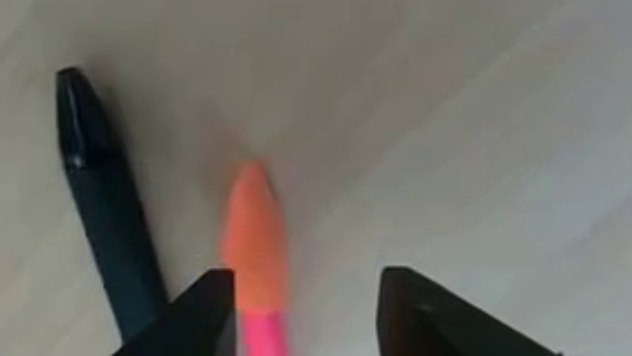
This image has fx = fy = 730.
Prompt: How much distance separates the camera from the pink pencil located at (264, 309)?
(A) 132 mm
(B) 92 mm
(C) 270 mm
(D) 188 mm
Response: A

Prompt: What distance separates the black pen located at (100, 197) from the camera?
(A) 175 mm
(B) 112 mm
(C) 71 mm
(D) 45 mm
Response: B

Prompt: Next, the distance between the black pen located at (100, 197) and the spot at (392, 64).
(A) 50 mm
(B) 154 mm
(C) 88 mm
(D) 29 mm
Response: A

